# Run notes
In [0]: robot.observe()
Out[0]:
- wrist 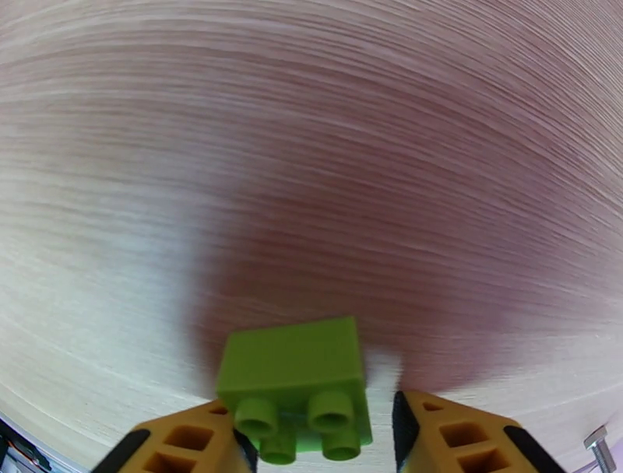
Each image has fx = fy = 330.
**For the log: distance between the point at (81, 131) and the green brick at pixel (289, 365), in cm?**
about 6.9 centimeters

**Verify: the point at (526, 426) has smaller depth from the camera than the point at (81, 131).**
no

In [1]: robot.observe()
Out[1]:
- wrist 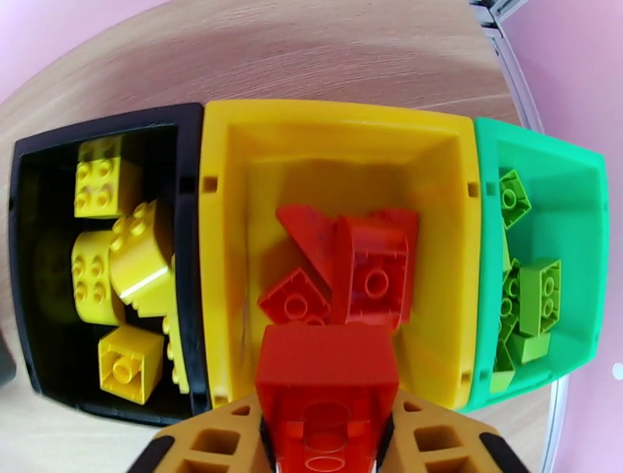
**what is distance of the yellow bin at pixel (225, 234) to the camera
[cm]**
about 12.4 centimeters

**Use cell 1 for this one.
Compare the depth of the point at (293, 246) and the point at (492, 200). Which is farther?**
the point at (293, 246)

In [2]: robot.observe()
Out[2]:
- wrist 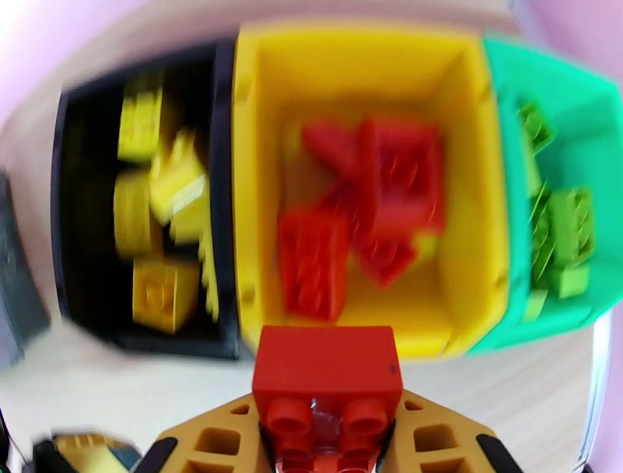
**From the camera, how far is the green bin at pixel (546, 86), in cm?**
about 14.6 centimeters

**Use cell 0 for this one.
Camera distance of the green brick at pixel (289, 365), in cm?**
about 6.5 centimeters

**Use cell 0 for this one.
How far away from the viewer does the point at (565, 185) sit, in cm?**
about 6.0 centimeters

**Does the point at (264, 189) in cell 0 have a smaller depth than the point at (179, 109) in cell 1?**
yes

